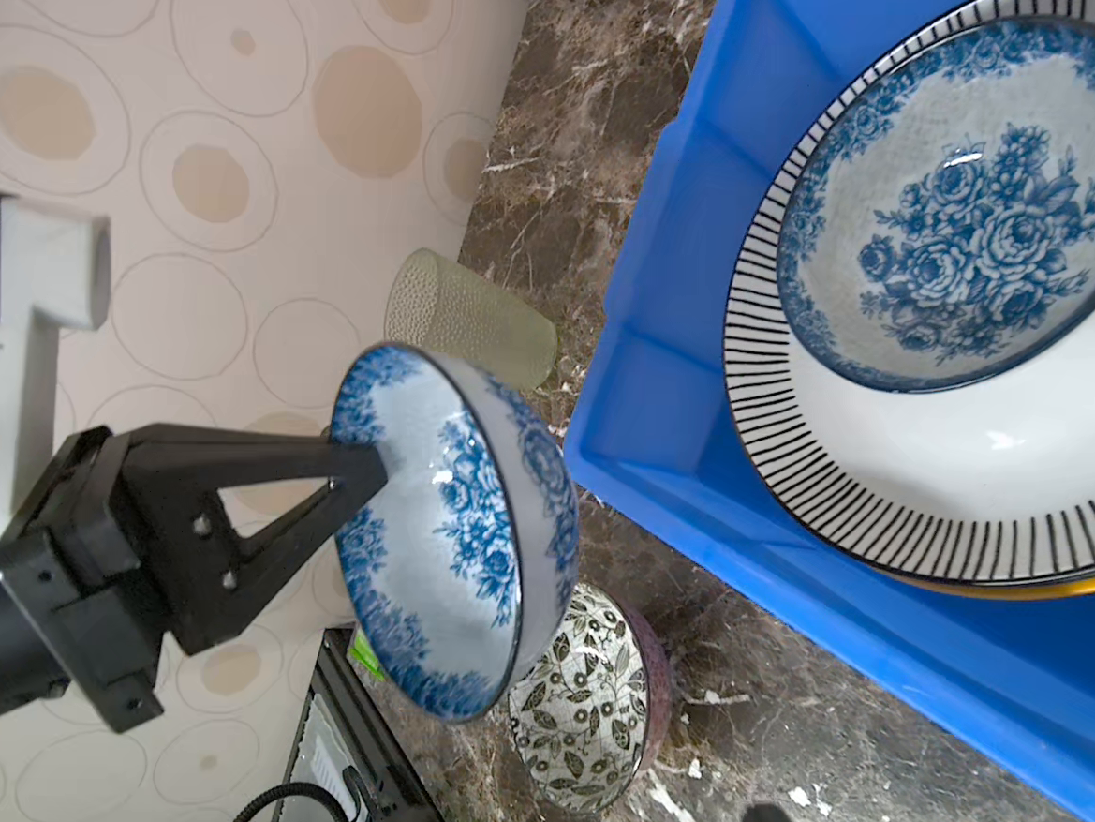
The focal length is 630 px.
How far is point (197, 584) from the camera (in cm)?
21.0
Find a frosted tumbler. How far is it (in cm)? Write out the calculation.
Location: (451, 313)
Endpoints: (391, 288), (555, 349)
Apparent size = √((555 - 391)² + (349 - 288)²) = 175 px
Physical size ≈ 12.7 cm
Distance from the camera = focal length · physical size / apparent size = 630 · 12.7 / 175 = 45.7 cm
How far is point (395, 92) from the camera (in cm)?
61.4
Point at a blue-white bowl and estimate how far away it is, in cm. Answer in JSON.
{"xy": [458, 551], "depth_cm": 25.4}
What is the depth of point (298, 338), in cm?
63.1
